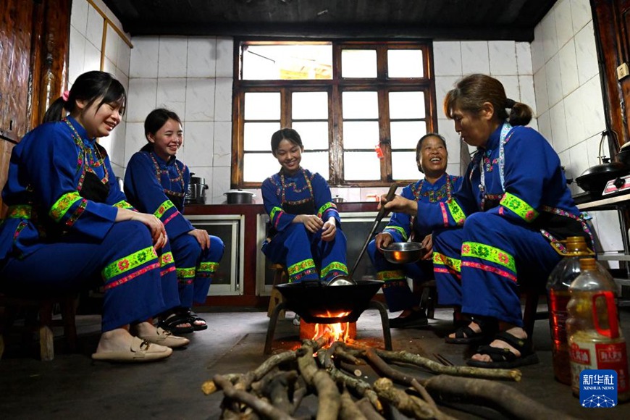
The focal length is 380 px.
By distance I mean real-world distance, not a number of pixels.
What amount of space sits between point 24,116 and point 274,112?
7.89 feet

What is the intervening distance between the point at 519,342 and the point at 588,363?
0.41 metres

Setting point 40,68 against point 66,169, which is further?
point 40,68

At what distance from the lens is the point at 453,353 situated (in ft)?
4.96

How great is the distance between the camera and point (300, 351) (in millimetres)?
1220

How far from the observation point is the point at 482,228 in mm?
1404

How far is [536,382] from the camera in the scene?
109 centimetres

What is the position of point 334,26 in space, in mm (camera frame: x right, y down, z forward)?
(232, -2137, 4434)

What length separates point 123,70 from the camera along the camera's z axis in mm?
4188

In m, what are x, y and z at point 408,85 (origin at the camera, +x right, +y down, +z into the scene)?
(1.09, -1.46, 4.45)

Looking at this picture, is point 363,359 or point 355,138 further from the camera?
point 355,138

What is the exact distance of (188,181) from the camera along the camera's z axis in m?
2.54

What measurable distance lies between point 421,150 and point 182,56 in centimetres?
327

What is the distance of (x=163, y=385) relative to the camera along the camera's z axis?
1162mm

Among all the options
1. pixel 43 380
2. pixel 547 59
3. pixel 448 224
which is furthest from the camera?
pixel 547 59

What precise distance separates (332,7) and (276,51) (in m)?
0.84

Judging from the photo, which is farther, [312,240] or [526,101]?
[526,101]

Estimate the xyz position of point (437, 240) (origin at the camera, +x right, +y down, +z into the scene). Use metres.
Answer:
(0.62, 0.16, 1.92)

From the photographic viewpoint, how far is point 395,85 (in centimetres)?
446

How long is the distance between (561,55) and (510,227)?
345 cm

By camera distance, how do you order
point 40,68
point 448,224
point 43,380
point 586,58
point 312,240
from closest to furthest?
point 43,380
point 448,224
point 312,240
point 40,68
point 586,58

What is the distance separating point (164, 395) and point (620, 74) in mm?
3869

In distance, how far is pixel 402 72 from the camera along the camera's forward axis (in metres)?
4.53
